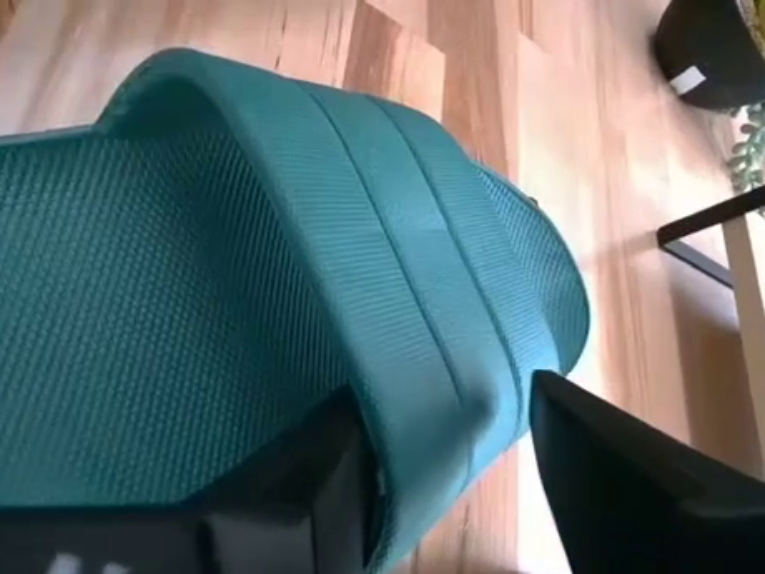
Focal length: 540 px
### To grab the teal slide, do I steer left or right? Reply in plain English.
Aligning the TCP with the teal slide requires a shift to the left.

### What is the remaining forward travel for the fingers to reach the teal slide? Reply in plain English.
In the gripper's forward direction, the gap from the tips to the teal slide measures 0.6 in.

### Up or down in the image to point at the teal slide? Reply in plain English.
For the fingers to point right at the teal slide, the wrist-cam view says move up.

